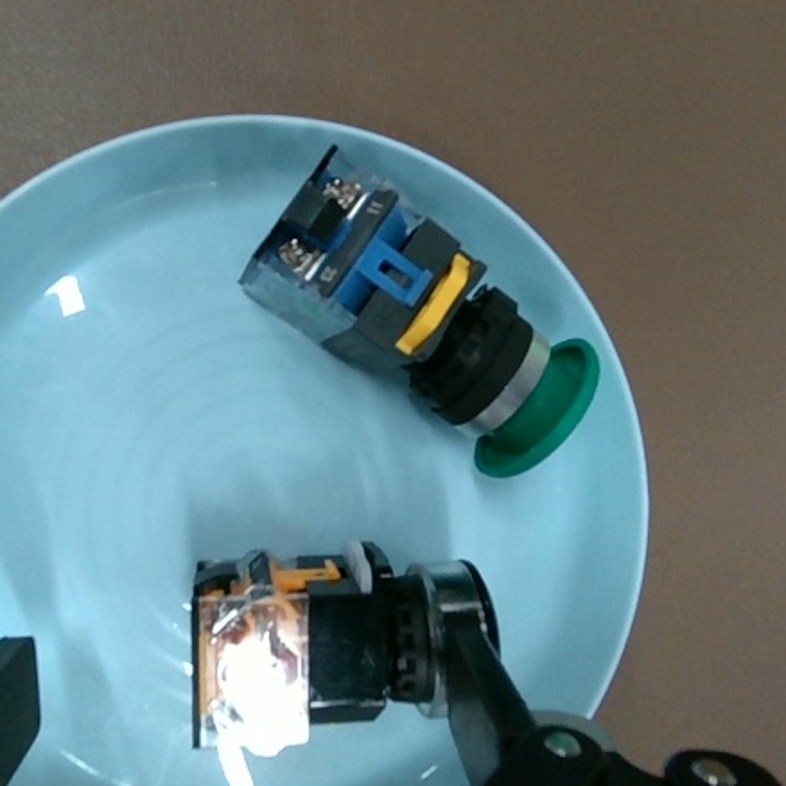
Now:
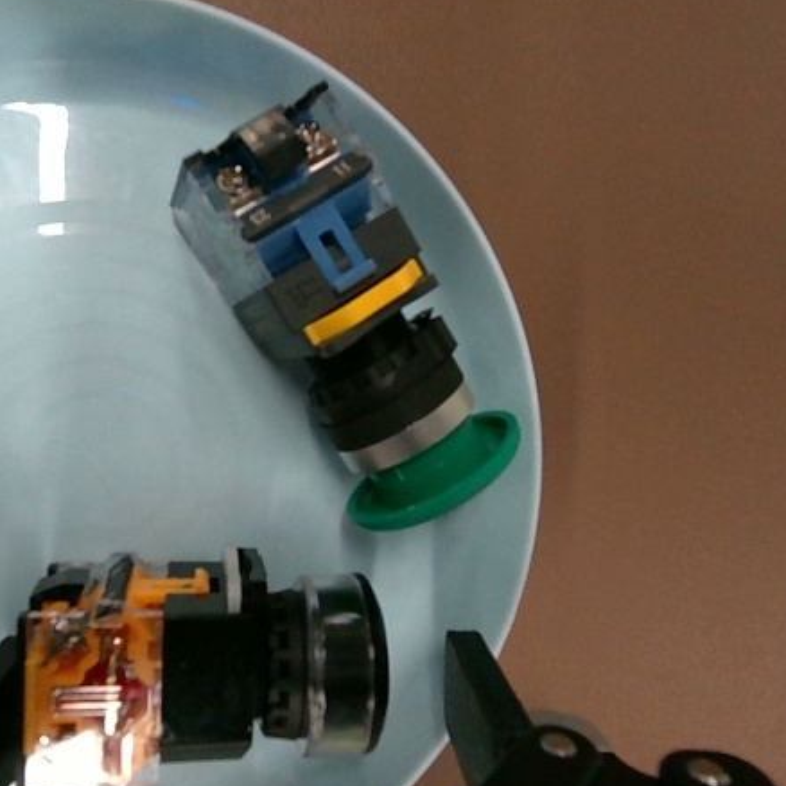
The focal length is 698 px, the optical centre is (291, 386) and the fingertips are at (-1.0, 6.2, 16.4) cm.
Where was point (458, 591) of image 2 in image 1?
[593, 496]
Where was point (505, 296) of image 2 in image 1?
[539, 245]
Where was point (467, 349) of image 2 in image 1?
[526, 299]
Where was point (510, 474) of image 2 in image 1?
[601, 390]
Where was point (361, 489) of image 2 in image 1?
[480, 446]
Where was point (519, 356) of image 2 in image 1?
[570, 289]
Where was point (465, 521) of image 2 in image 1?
[577, 438]
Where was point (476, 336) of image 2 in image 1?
[529, 286]
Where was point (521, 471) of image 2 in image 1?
[608, 382]
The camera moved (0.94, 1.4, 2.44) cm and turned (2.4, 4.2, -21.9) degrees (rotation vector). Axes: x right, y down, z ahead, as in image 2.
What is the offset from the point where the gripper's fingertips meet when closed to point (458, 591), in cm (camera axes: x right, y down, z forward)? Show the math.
Match in image 1: (593, 496)
Lens distortion: small
With the camera's turn undone = (593, 496) rotated by (-2.4, -4.2, 21.9) degrees = (471, 616)
Shift in y = 616 - 591 = 25 px
Pixels from centre = 616 - 386 = 230 px
Depth = (focal length * move down - pixels from centre * move ahead) / shift = (698 * 1.4 - 230 * 2.44) / 25 = (977.2 - 561.2) / 25 = 416 / 25 = 16.6 cm
Right of the camera = (x - centre x) * depth / focal length = (458 - 291) * 16.6 / 698 = 4.0 cm
Down from the camera = (y - centre y) * depth / focal length = (591 - 386) * 16.6 / 698 = 4.9 cm
Offset = (right, down, depth) - fingertips = (4.0, 4.9, 16.6) - (-1.0, 6.2, 16.4) = (5.0, -1.3, 0.2) cm
Between the fingers? no
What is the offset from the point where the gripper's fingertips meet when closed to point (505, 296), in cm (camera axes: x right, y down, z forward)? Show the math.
Match in image 1: (539, 245)
Lens distortion: small
With the camera's turn undone = (539, 245) rotated by (-2.4, -4.2, 21.9) degrees = (511, 367)
Shift in y = 367 - 296 = 71 px
Pixels from centre = 367 - 386 = -19 px
Depth = (focal length * move down - pixels from centre * move ahead) / shift = (698 * 1.4 - (-19) * 2.44) / 71 = (977.2 - (-46.36)) / 71 = 1023.56 / 71 = 14.4 cm
Right of the camera = (x - centre x) * depth / focal length = (505 - 291) * 14.4 / 698 = 4.4 cm
Down from the camera = (y - centre y) * depth / focal length = (296 - 386) * 14.4 / 698 = -1.9 cm
Offset = (right, down, depth) - fingertips = (4.4, -1.9, 14.4) - (-1.0, 6.2, 16.4) = (5.4, -8.1, -2.0) cm
Between the fingers? no
